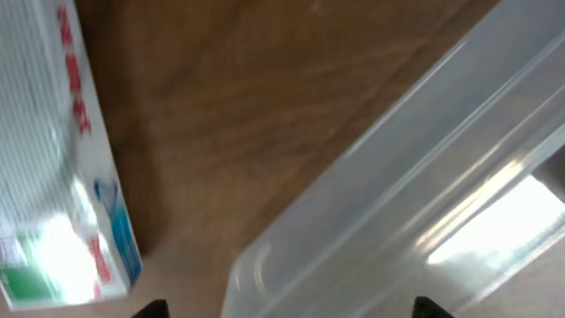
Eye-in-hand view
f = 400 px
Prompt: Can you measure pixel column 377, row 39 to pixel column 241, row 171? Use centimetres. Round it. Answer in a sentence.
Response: Pixel column 377, row 39 and pixel column 241, row 171 sit about 8 centimeters from each other.

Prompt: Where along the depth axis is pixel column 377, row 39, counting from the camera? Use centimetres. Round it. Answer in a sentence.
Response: Pixel column 377, row 39 sits 17 centimeters from the camera.

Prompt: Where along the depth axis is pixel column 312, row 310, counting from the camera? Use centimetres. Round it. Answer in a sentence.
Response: Relative to the camera, pixel column 312, row 310 sits at a depth of 21 centimeters.

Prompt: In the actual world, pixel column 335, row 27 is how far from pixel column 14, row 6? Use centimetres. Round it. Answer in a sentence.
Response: As the crow flies, pixel column 335, row 27 to pixel column 14, row 6 is 11 centimeters.

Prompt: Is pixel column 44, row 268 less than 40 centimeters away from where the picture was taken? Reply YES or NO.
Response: YES.

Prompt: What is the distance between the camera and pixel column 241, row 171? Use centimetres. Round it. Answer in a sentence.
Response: The distance between the camera and pixel column 241, row 171 comes out to 18 centimeters.

